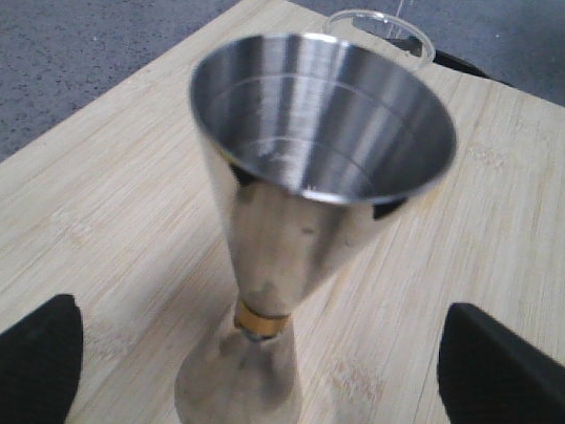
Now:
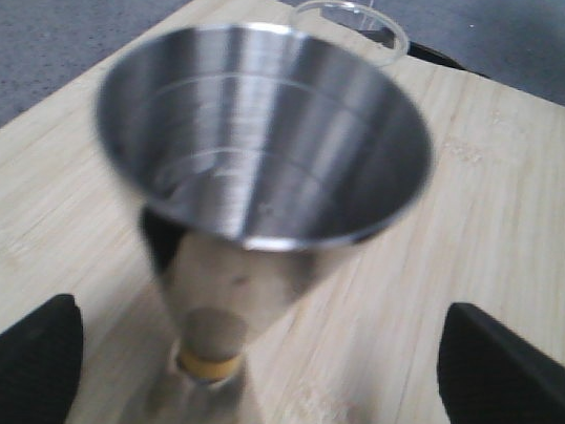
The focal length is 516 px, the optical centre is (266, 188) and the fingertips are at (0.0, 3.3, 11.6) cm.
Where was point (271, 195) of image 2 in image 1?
[318, 178]
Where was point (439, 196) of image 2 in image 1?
[462, 197]
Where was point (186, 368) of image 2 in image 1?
[241, 325]
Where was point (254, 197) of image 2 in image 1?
[304, 180]
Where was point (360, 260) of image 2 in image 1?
[388, 251]
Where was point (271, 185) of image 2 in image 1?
[318, 170]
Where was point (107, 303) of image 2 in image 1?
[161, 279]
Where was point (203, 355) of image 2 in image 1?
[257, 311]
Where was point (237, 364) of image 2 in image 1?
[285, 324]
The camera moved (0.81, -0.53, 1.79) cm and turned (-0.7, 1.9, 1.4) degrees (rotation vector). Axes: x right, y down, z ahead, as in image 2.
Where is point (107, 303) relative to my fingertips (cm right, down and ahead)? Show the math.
Same point in image 1: (161, 279)
Lens distortion: small
With the camera's turn undone = (161, 279) rotated by (0.7, -1.9, -1.4) degrees = (145, 276)
Disparity in x = 145 − 107 = 38 px
Pixels from centre = 145 − 266 = -121 px
Depth = (focal length × move right − pixels from centre × move ahead) / disparity = (516 × 0.81 − (-121) × 1.79) / 38 = (417.96 − (-216.59)) / 38 = 634.55 / 38 = 16.7 cm
Right of the camera = (x − centre x) × depth / focal length = (107 − 266) × 16.7 / 516 = -5.1 cm
Down from the camera = (y − centre y) × depth / focal length = (303 − 188) × 16.7 / 516 = 3.7 cm
Offset = (right, down, depth) − fingertips = (-5.1, 3.7, 16.7) − (0.0, 3.3, 11.6) = (-5.1, 0.4, 5.1) cm
Between the fingers? no
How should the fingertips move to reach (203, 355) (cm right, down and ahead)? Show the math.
Same point in image 1: (257, 311)
Lens distortion: small
With the camera's turn undone = (257, 311) rotated by (0.7, -1.9, -1.4) degrees = (243, 305)
Disparity in y = 305 − 355 = -50 px
Pixels from centre = 305 − 188 = 117 px
Depth = (focal length × move down − pixels from centre × move ahead) / disparity = (516 × (-0.53) − 117 × 1.79) / (-50) = (-273.48 − 209.43) / (-50) = -482.91 / (-50) = 9.7 cm
Right of the camera = (x − centre x) × depth / focal length = (203 − 266) × 9.7 / 516 = -1.2 cm
Down from the camera = (y − centre y) × depth / focal length = (355 − 188) × 9.7 / 516 = 3.1 cm
Offset = (right, down, depth) − fingertips = (-1.2, 3.1, 9.7) − (0.0, 3.3, 11.6) = (-1.2, -0.2, -1.9) cm
Between the fingers? yes
